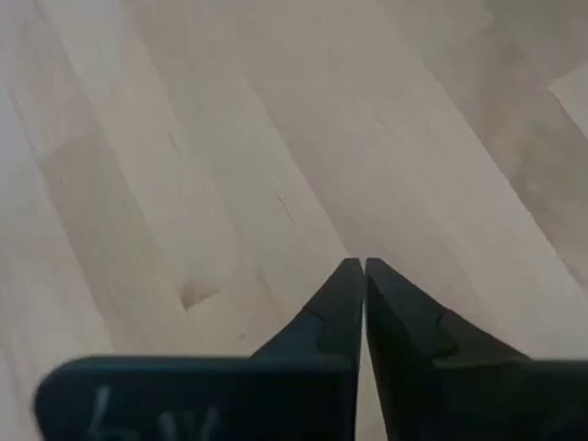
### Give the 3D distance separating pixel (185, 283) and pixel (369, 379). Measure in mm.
Approx. 111 millimetres

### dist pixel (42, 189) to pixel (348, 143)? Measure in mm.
Approx. 188 millimetres

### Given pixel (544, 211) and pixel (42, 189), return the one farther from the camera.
Pixel (42, 189)

